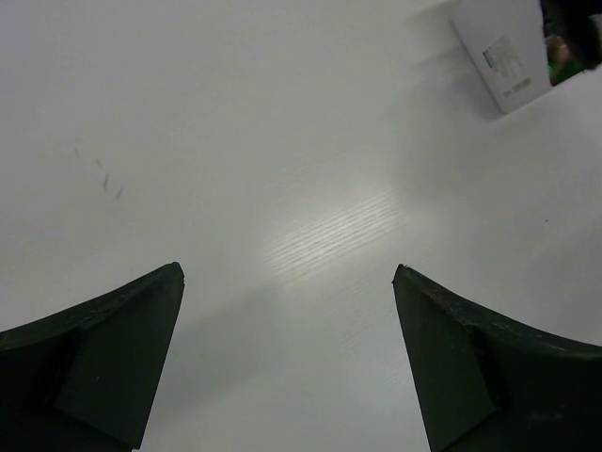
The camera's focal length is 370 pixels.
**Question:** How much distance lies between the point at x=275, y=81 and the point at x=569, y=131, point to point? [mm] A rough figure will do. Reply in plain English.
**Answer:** Straight-line distance, the point at x=275, y=81 to the point at x=569, y=131: 380 millimetres.

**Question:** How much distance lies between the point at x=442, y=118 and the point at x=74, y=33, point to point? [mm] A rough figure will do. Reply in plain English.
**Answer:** Straight-line distance, the point at x=442, y=118 to the point at x=74, y=33: 412 millimetres.

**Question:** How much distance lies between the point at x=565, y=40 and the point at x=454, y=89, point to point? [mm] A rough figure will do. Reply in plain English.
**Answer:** Straight-line distance, the point at x=565, y=40 to the point at x=454, y=89: 131 millimetres.

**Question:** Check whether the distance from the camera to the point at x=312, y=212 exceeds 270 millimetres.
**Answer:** Yes.

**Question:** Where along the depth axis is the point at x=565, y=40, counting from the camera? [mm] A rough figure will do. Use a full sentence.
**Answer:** Seen from the camera, the point at x=565, y=40 lies at a depth of 326 millimetres.

